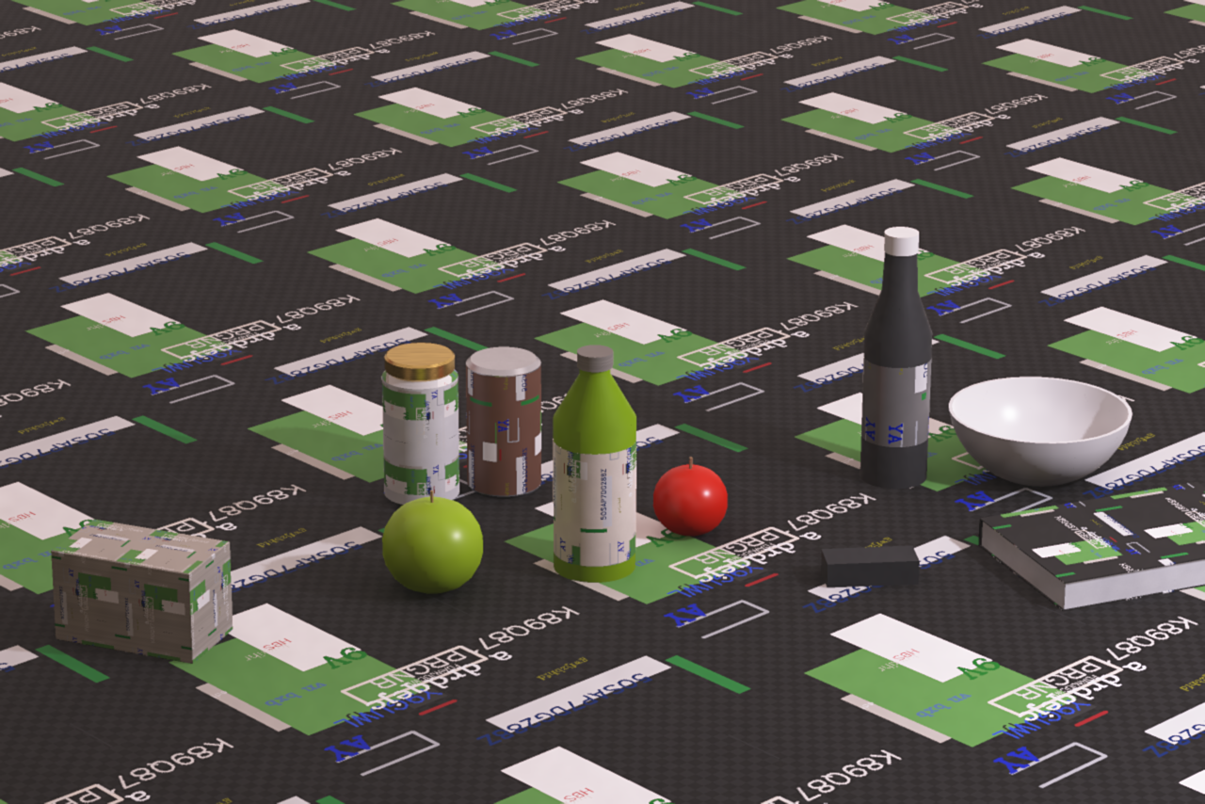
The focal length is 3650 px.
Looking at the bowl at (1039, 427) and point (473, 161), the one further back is point (473, 161).
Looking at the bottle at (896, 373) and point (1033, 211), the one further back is point (1033, 211).
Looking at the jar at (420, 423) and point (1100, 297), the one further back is point (1100, 297).
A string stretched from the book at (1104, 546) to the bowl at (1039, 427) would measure 0.3 m.
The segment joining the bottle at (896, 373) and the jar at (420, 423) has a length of 0.4 m.
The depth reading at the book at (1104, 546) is 3.1 m.
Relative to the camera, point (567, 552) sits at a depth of 3.1 m.
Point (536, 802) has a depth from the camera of 2.7 m.
